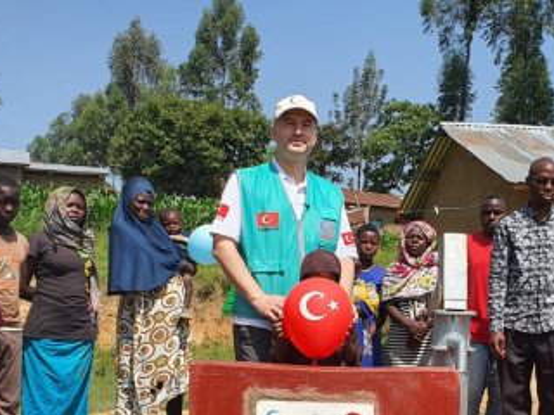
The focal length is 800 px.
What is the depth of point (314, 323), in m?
3.020
